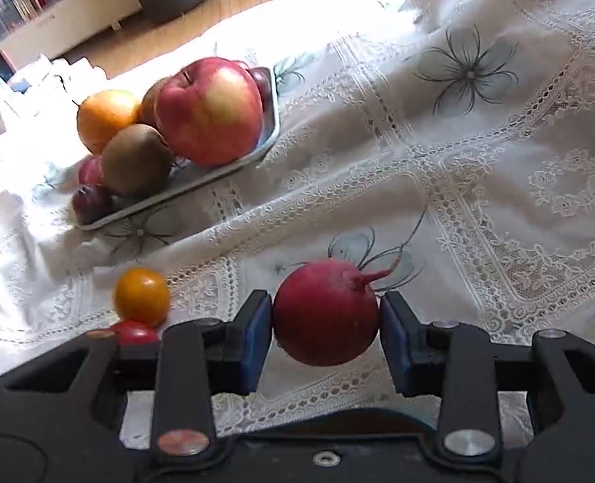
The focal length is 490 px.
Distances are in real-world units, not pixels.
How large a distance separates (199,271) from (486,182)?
188mm

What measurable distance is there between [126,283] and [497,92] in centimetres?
27.4

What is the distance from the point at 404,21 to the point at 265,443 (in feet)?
1.39

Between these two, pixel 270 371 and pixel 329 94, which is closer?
pixel 270 371

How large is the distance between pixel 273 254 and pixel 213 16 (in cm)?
207.8

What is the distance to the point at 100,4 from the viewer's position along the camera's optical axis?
243.7cm

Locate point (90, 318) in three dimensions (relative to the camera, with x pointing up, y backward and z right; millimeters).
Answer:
(-60, -341, -155)

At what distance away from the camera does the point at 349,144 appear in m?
0.33

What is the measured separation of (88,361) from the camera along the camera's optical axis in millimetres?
81

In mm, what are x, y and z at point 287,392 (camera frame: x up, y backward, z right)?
(-72, -226, -5)

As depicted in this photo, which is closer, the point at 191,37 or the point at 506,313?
the point at 506,313

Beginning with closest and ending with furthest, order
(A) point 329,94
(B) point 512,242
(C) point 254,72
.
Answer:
(B) point 512,242 → (A) point 329,94 → (C) point 254,72

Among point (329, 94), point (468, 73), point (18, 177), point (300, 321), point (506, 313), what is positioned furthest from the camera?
point (18, 177)

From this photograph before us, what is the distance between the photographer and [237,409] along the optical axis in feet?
0.77

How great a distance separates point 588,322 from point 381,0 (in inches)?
19.51

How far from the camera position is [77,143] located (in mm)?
498

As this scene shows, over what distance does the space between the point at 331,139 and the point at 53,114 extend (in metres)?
0.46

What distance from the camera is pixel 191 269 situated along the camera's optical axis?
32.1 cm

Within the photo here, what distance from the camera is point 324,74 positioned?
0.37 meters

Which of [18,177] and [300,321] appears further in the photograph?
[18,177]

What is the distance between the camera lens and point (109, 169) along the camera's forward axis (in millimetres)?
361

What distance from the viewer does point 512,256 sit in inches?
8.66

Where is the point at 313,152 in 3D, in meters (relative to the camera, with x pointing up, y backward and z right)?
(0.061, -0.334, 0.011)
